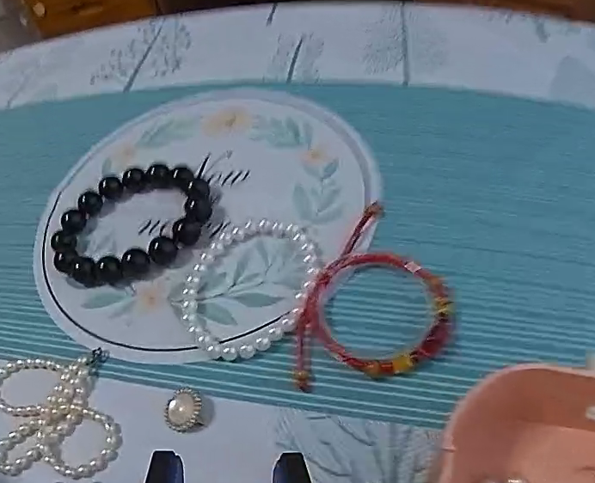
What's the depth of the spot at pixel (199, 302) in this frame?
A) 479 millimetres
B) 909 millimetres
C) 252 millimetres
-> C) 252 millimetres
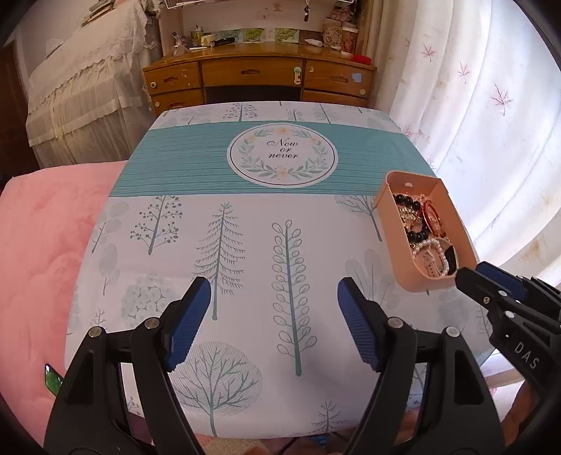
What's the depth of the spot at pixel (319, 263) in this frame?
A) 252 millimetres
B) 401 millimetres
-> A) 252 millimetres
